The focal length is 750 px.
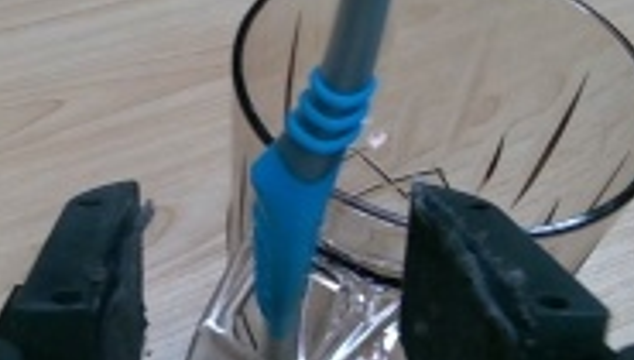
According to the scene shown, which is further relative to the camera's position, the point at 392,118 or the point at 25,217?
the point at 25,217

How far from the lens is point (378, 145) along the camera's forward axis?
210 mm

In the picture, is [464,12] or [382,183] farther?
[382,183]

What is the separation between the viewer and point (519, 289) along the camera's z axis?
0.080 m

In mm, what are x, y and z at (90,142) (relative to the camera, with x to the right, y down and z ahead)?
(-79, -13, 252)

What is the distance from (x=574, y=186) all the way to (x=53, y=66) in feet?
0.629

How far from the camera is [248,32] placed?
5.59 inches

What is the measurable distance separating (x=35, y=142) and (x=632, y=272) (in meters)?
0.199

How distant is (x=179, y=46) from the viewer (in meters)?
0.291

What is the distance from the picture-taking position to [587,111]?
0.163m

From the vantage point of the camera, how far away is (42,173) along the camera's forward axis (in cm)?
24.0

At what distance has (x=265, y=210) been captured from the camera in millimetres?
102

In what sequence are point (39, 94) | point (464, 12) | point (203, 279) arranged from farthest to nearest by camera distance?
1. point (39, 94)
2. point (203, 279)
3. point (464, 12)

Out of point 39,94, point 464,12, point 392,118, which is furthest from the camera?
point 39,94

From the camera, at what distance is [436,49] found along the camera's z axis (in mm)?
183

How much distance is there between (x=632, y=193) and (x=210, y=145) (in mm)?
158

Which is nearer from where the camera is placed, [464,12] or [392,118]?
[464,12]

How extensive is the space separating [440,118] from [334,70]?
0.113m

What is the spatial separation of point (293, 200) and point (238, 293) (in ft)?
0.094

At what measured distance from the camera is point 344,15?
0.083m

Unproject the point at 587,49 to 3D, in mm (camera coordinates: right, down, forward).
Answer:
(53, -26, 160)

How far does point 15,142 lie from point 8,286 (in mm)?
59

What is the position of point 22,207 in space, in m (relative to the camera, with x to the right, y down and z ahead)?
(-0.095, 0.009, 0.230)
